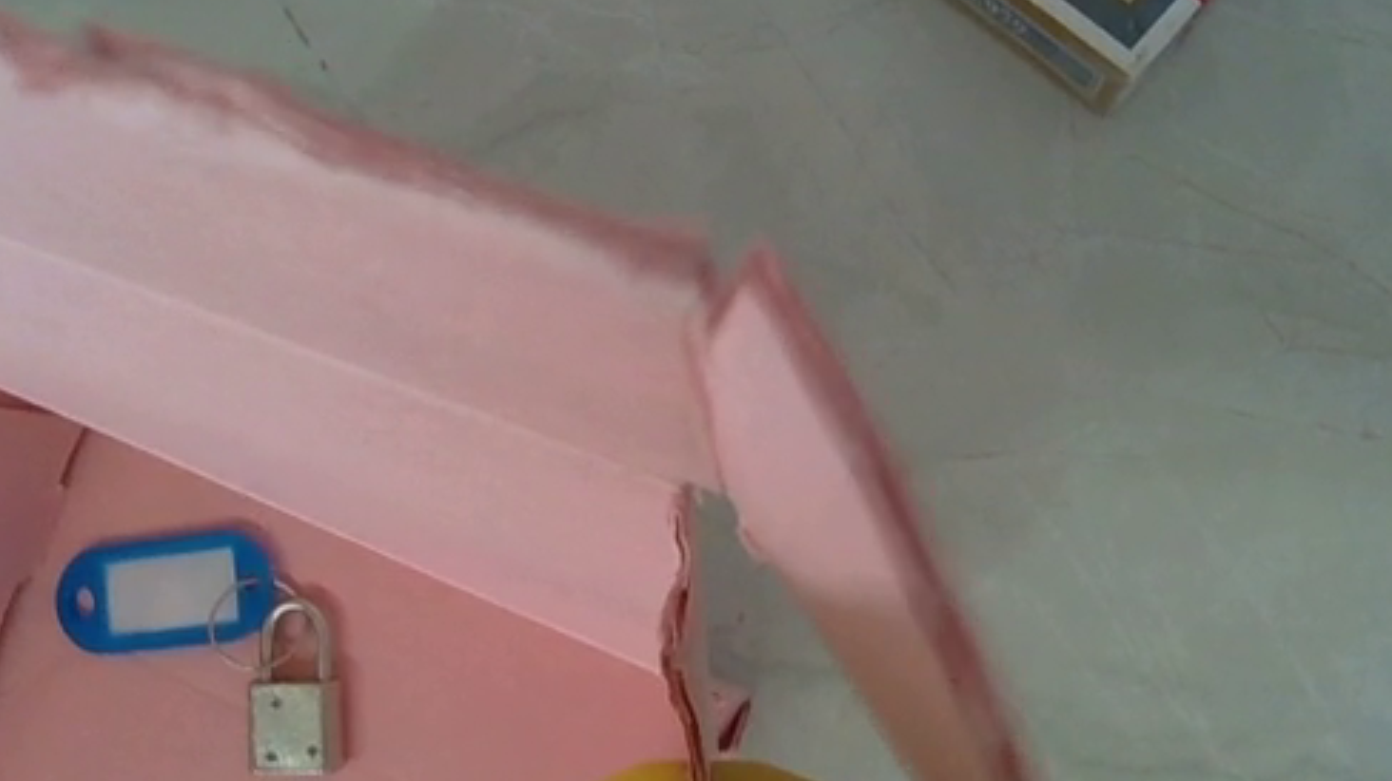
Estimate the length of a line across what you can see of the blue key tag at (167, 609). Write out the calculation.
Physical span ≈ 2.2 cm
Edges: (159, 540), (172, 647)
Span in the image = sqrt((172 - 159)^2 + (647 - 540)^2) = 108 px
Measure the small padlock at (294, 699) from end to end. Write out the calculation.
Physical span ≈ 3.3 cm
Edges: (289, 600), (298, 773)
Span in the image = sqrt((298 - 289)^2 + (773 - 600)^2) = 173 px
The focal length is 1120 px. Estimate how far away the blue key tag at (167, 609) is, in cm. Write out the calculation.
Depth = focal length * physical span / span in the image = 1120 * 2.2 / 108 = 22.8 cm
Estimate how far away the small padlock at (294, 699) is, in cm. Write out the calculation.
Depth = focal length * physical span / span in the image = 1120 * 3.3 / 173 = 21.4 cm
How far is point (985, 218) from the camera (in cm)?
20.7
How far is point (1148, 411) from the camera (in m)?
0.199
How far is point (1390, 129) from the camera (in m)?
0.196
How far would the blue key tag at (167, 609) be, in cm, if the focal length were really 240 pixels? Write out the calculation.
Depth = focal length * physical span / span in the image = 240 * 2.2 / 108 = 4.9 cm
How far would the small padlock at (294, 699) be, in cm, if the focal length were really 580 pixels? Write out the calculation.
Depth = focal length * physical span / span in the image = 580 * 3.3 / 173 = 11.1 cm
